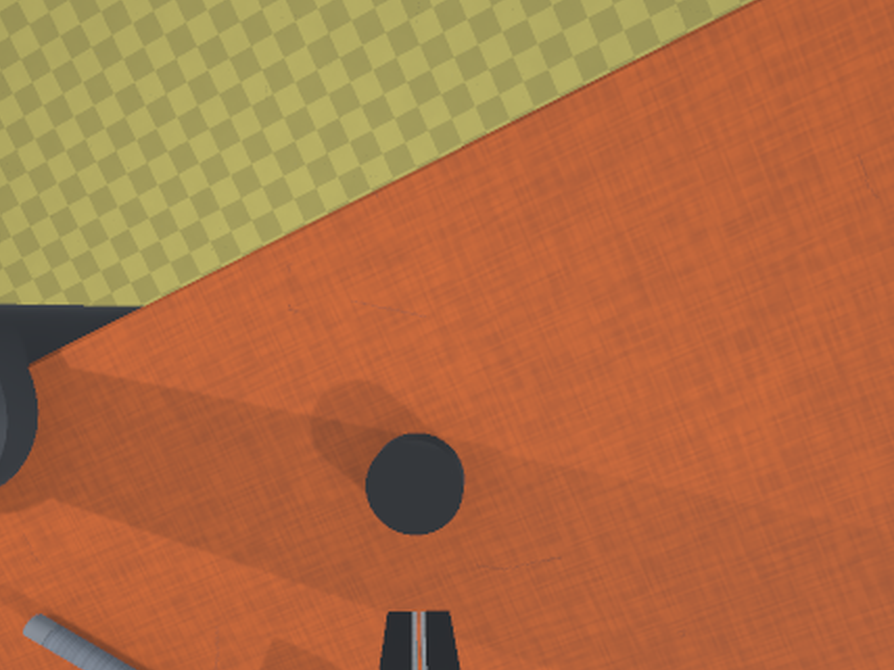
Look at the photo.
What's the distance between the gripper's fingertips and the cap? Around 7.9 centimeters
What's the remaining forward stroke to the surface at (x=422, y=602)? Around 8.9 centimeters
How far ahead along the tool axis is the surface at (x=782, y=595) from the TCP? Around 7.1 centimeters
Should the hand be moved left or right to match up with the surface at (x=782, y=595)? Right
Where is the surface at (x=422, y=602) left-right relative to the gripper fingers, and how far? 0.3 centimeters right
